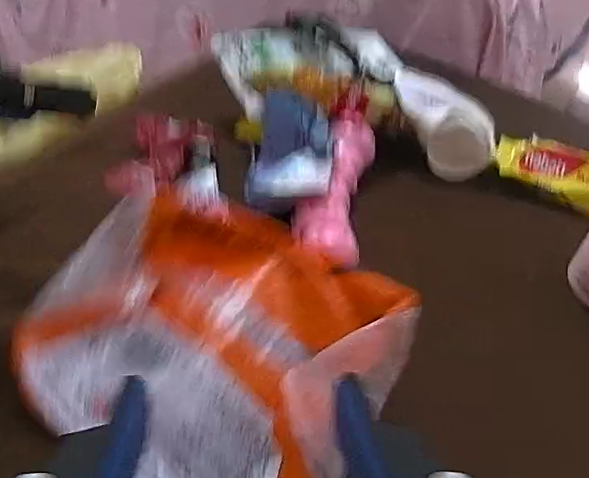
In terms of distance to the camera, which is greater: the point at (126, 121) or the point at (403, 460)? Format: JSON
Answer:
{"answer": "point at (126, 121)"}
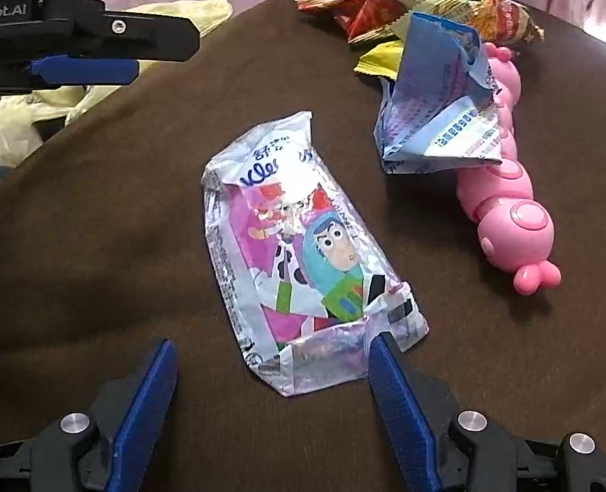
In terms of distance to the camera, which is greater: the point at (241, 448) or the point at (492, 133)? Format: JSON
Answer:
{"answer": "point at (492, 133)"}
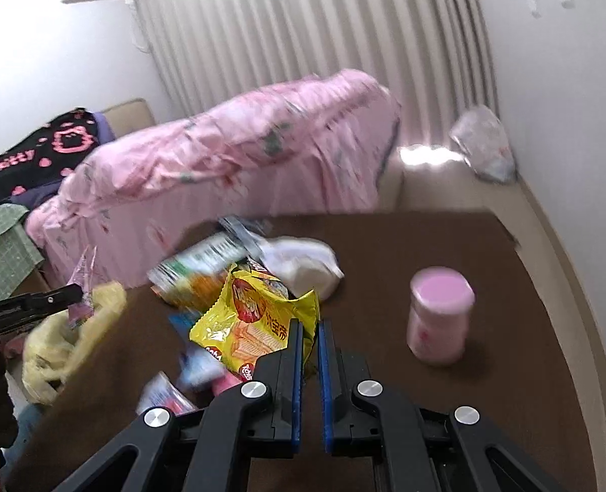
In terms of distance to the camera, which is greater: the point at (491, 405) or the point at (178, 61)? Format: JSON
Answer:
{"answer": "point at (178, 61)"}
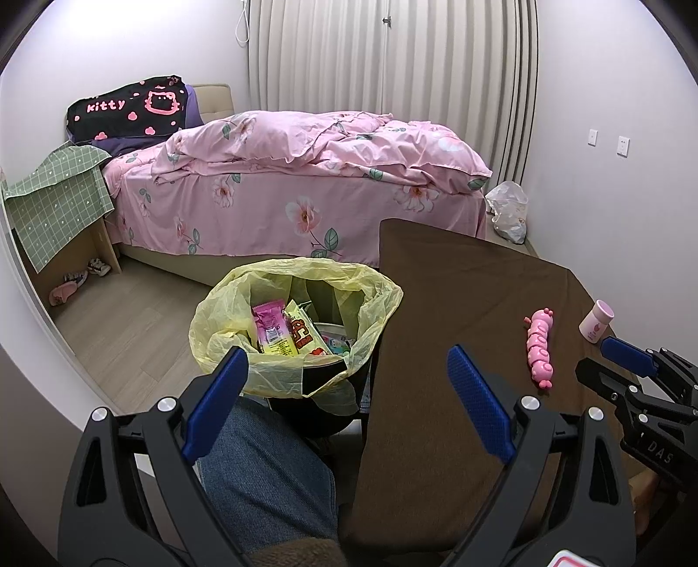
In terms of distance to the camera, which is greater: the point at (253, 92) or the point at (231, 437)? Format: JSON
Answer:
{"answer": "point at (253, 92)"}
